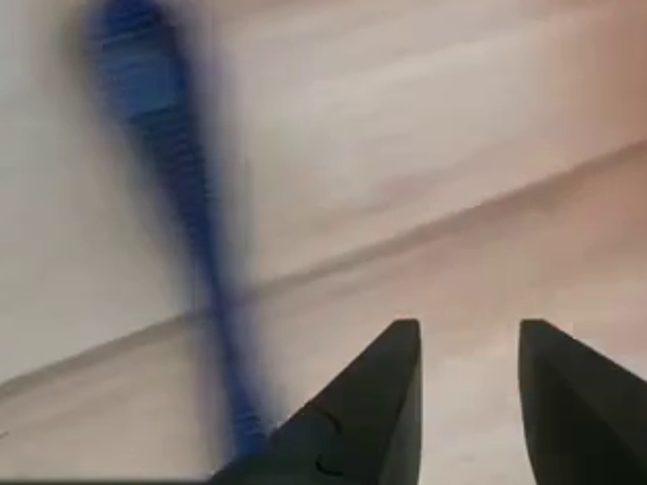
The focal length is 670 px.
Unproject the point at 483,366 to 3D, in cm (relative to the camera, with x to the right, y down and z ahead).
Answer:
(5.3, 4.1, 21.4)

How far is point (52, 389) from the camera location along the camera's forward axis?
17.6 centimetres

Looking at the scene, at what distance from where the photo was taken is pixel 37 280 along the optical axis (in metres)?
0.169

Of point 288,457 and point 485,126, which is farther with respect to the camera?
point 485,126

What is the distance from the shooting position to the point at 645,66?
0.669 ft

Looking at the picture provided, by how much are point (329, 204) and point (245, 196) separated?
0.075 feet

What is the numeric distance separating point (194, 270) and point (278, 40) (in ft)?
0.204

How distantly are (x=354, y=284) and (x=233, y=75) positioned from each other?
0.066m

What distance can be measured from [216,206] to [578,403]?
11.8 cm

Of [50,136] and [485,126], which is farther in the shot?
[485,126]

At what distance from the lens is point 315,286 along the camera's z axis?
0.189 meters

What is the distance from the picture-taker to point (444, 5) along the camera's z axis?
0.180 meters

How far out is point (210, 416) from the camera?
0.623ft

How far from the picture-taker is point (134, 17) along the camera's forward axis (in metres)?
0.155

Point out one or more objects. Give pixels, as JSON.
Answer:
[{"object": "cable", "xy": [173, 151]}]

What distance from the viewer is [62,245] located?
0.168 meters

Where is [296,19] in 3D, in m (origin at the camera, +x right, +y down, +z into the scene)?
(-0.006, -0.056, 0.170)
